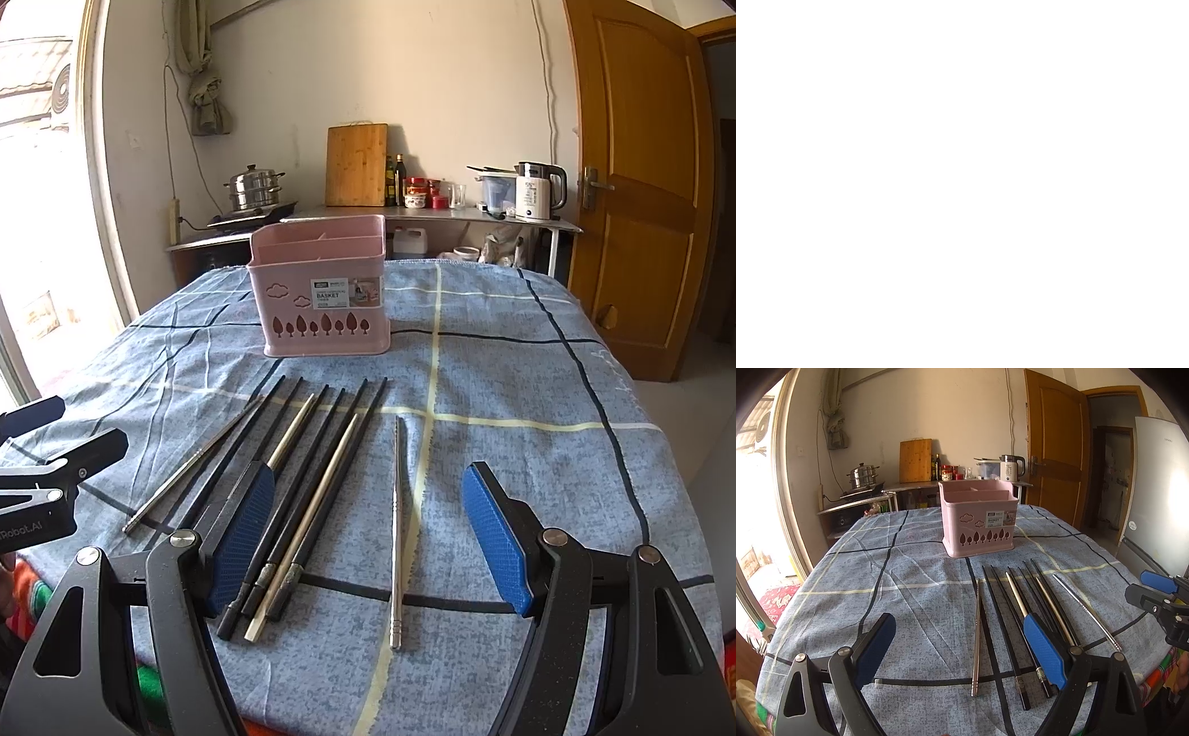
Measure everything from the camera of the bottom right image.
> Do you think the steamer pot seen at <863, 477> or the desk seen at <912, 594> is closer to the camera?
desk
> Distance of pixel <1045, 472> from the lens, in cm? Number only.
129.5
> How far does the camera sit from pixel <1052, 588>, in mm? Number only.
257
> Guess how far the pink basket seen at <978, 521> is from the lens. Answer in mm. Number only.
321
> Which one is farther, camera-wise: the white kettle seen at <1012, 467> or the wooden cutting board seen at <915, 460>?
wooden cutting board
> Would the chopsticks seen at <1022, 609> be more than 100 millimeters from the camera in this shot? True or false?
true
